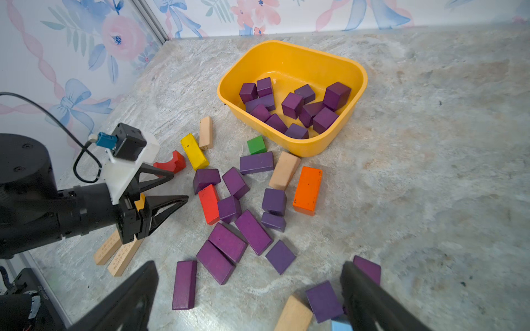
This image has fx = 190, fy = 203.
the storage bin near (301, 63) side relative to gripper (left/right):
Right.
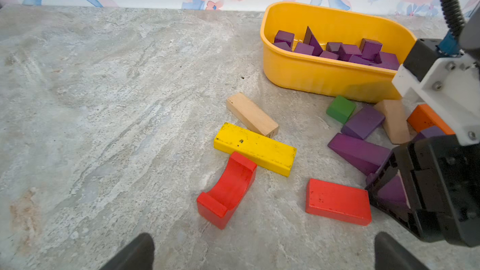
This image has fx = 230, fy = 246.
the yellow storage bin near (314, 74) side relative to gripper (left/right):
Right.
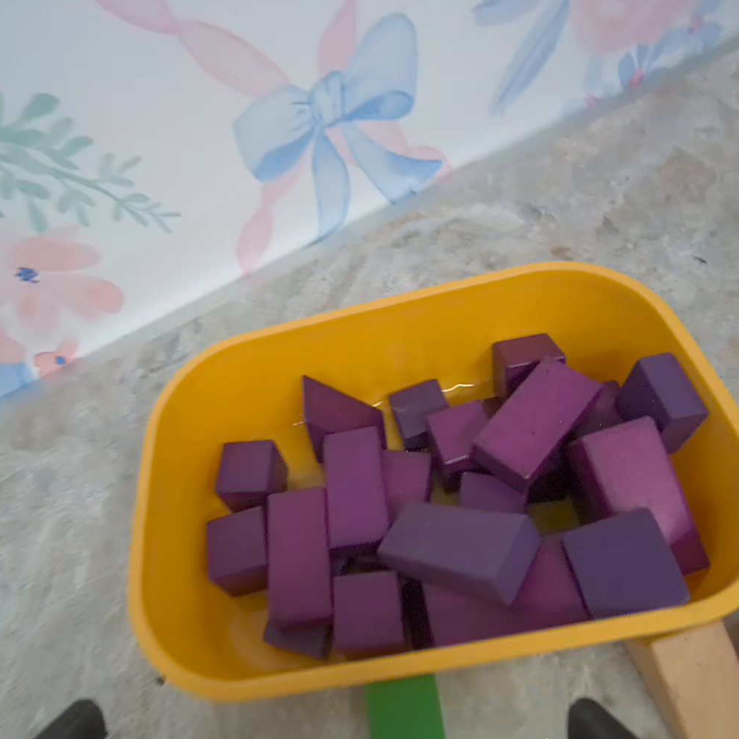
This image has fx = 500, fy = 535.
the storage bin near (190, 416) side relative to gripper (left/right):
Left.
